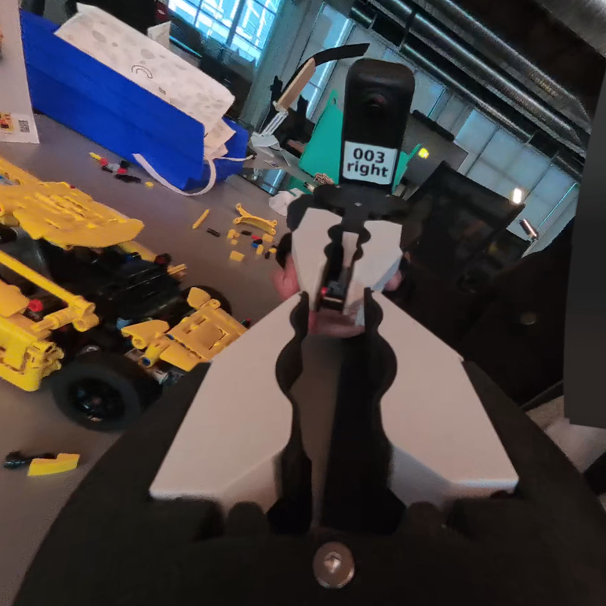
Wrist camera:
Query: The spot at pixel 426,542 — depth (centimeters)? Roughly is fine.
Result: About 5 cm from the camera.
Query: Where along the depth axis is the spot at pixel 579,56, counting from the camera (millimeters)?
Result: I'd say 4082 mm.
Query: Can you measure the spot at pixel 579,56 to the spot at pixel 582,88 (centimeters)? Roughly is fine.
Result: Straight line: 44 cm.
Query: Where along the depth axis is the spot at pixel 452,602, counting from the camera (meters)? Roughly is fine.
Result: I'd say 0.04 m.
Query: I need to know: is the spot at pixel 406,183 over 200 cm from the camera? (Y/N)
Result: Y
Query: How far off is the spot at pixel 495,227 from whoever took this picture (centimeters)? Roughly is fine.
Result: Close to 116 cm.
